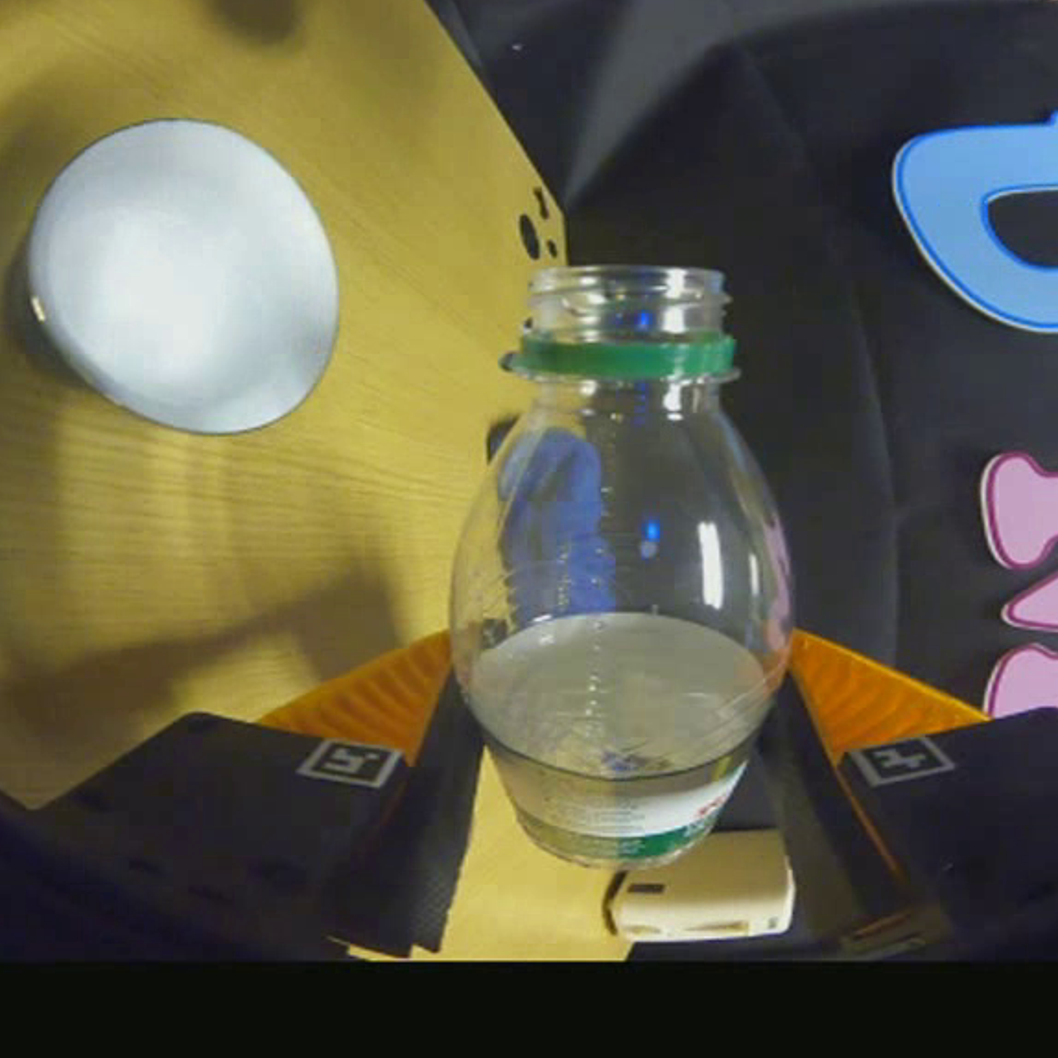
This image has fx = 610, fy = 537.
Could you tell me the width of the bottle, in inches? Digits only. 2.2
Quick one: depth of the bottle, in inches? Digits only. 3.6
